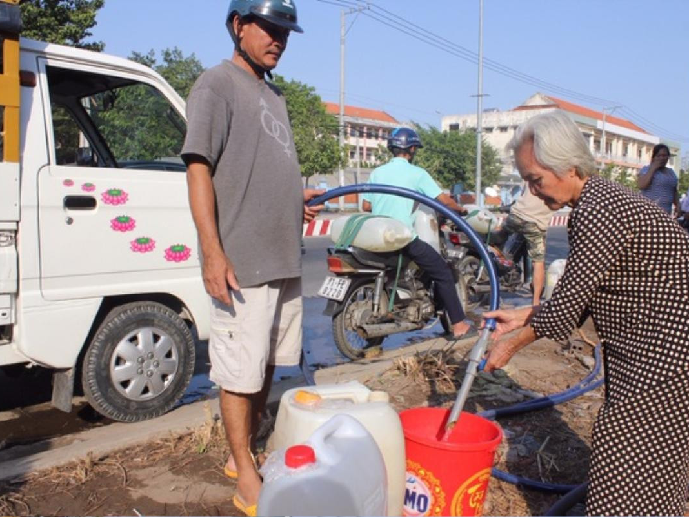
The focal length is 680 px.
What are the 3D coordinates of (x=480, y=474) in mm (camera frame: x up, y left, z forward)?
(-767, -484, 2403)

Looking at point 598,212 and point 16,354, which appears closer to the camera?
point 598,212

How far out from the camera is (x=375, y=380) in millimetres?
4690

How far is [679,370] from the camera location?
221cm

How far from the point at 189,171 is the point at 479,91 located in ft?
111

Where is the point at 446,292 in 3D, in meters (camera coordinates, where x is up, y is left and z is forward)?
(-0.30, -0.92, 6.10)

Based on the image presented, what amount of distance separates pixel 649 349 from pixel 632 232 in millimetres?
396

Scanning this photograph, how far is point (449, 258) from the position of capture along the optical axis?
7.89 meters

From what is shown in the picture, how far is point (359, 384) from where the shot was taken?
8.57 ft

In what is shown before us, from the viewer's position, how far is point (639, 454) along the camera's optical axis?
2.23 meters

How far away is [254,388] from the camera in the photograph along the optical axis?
112 inches

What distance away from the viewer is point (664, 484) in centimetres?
223

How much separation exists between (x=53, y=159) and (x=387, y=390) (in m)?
2.48

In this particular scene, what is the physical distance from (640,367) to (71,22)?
17.7 meters

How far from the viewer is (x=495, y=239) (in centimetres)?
889

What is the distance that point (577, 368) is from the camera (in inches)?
208

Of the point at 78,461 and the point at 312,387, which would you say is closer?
the point at 312,387

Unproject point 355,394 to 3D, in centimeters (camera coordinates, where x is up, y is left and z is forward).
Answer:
(-51, -4, 255)

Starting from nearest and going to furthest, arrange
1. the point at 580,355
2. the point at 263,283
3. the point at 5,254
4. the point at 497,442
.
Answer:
the point at 497,442 → the point at 263,283 → the point at 5,254 → the point at 580,355

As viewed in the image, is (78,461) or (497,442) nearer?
(497,442)

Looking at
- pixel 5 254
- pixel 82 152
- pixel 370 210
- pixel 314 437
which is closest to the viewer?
pixel 314 437

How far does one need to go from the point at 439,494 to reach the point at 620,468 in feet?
2.03

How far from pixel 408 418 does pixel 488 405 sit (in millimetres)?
1730
